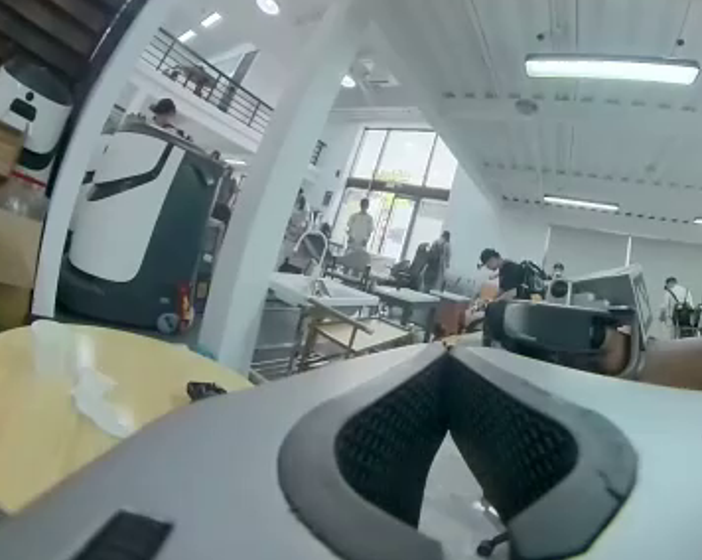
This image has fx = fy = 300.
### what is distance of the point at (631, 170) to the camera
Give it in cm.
249.0

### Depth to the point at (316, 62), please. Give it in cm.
150.9

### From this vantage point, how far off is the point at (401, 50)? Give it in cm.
189.1

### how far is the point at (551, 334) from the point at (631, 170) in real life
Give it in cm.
426.2

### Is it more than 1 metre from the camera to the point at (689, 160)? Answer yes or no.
yes

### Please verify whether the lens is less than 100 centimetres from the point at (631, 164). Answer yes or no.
no

